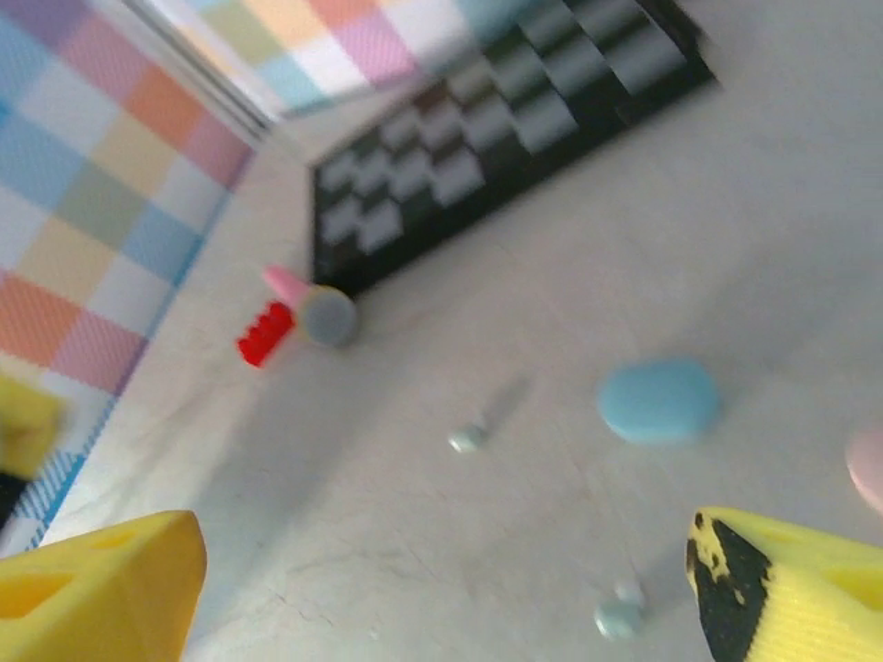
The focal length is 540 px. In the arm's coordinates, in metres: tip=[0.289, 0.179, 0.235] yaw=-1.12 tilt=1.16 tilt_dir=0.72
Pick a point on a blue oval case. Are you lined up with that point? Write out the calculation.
Blue oval case: pixel (660, 400)
Where the gripper would land if lowered vertically: (696, 648)
Gap right in the picture ≈ 0.016 m (measured in the arm's xy plane; from this camera angle, the point appears left of the landing spot)
Gap up in the picture ≈ 0.110 m
Picture right, in the arm's axes = (cos(yaw), sin(yaw)) = (cos(-1.12), sin(-1.12)) = (0.436, -0.900)
Picture up, in the arm's axes = (-sin(yaw), cos(yaw)) = (0.900, 0.436)
Move = gap right × picture right + gap up × picture up = 0.016 × (0.436, -0.900) + 0.110 × (0.900, 0.436) = (0.106, 0.034) m
New position = tip + move = (0.289, 0.179) + (0.106, 0.034) = (0.395, 0.213) m
Length of the move = √(0.106² + 0.034²) = 0.111 m
Lined up (within 0.02 m)? 0.111 ≥ 0.02, so no
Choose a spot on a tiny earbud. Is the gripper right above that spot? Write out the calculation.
Tiny earbud: pixel (467, 439)
Where the gripper would land if lowered vertically: (696, 648)
Gap right in the picture ≈ -0.106 m
Gap up in the picture ≈ 0.125 m
Picture right, in the arm's axes = (cos(yaw), sin(yaw)) = (cos(-1.12), sin(-1.12)) = (0.436, -0.900)
Picture up, in the arm's axes = (-sin(yaw), cos(yaw)) = (0.900, 0.436)
Move = gap right × picture right + gap up × picture up = -0.106 × (0.436, -0.900) + 0.125 × (0.900, 0.436) = (0.066, 0.150) m
New position = tip + move = (0.289, 0.179) + (0.066, 0.150) = (0.355, 0.329) m
Length of the move = √(0.066² + 0.150²) = 0.164 m
Lined up (within 0.02 m)? 0.164 ≥ 0.02, so no
